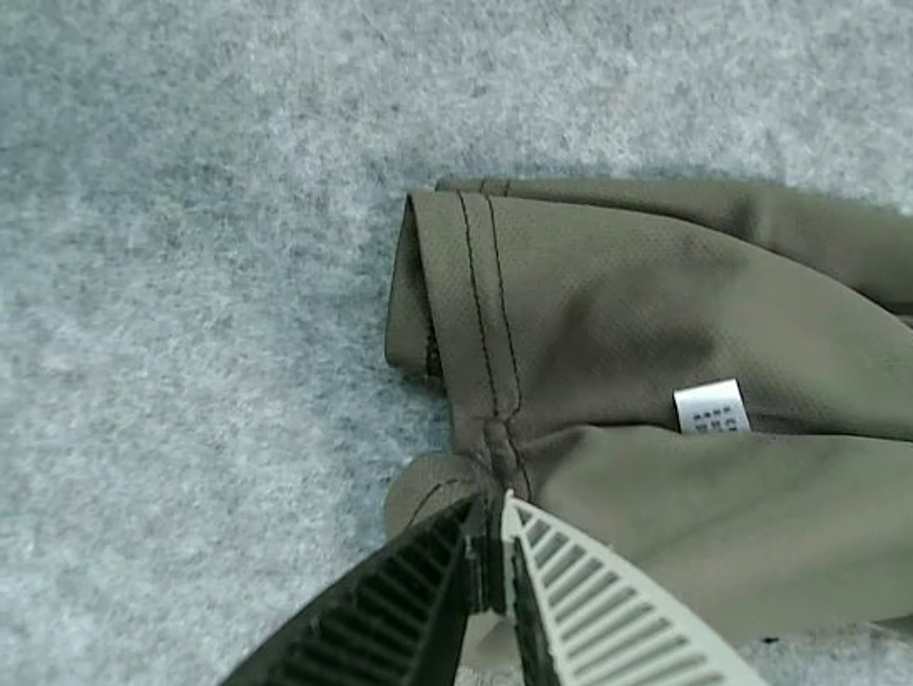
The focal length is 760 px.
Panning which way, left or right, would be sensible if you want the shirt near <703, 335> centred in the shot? Right.
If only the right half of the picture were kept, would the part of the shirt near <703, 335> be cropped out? No.
